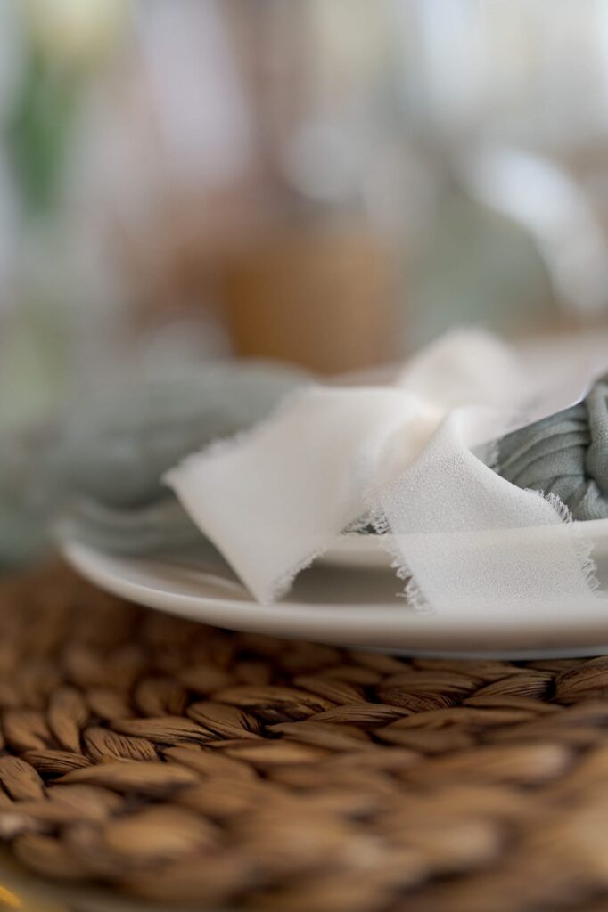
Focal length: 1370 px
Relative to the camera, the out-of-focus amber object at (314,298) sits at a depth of sixty-four centimetres.
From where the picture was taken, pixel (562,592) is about twenty-five centimetres away.
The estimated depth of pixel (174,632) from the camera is thirty centimetres.
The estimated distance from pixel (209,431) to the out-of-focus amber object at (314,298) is thirty-six centimetres.
